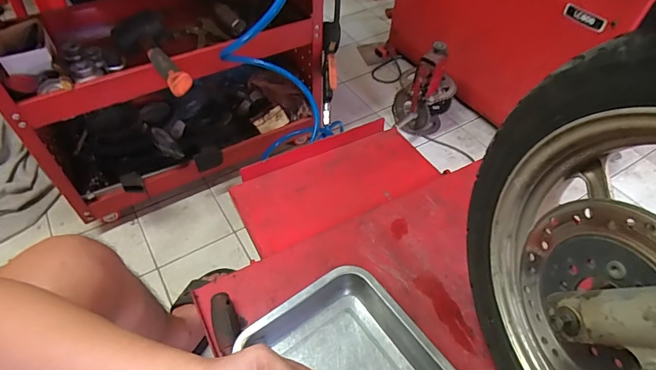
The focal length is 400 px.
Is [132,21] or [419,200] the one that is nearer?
[419,200]

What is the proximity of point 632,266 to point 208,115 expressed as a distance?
1115mm

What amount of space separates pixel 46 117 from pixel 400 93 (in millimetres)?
911

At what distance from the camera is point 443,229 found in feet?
2.171

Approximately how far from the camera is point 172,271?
0.975 m

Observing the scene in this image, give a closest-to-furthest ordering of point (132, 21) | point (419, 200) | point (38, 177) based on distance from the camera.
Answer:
point (419, 200), point (132, 21), point (38, 177)

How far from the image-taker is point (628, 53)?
0.314m

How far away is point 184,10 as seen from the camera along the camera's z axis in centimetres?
106.3

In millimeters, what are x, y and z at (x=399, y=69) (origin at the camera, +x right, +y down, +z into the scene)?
(275, -447, 1545)

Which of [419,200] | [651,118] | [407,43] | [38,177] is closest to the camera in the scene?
[651,118]

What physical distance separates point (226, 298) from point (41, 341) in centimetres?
25.2

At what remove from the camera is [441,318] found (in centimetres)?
56.6

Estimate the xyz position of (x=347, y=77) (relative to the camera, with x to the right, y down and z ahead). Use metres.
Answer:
(0.076, -0.411, 1.521)

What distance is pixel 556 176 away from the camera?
42.3 centimetres

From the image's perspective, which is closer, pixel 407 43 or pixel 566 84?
pixel 566 84

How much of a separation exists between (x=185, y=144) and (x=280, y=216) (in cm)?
54.4

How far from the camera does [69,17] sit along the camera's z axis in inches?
40.80

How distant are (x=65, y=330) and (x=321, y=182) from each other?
0.489m

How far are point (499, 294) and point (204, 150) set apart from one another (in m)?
0.796

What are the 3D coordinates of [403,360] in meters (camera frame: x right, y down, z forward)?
(0.098, 0.229, 0.523)

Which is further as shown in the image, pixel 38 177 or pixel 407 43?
pixel 407 43

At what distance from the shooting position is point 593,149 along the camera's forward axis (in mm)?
378

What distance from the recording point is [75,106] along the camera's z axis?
76.3 cm
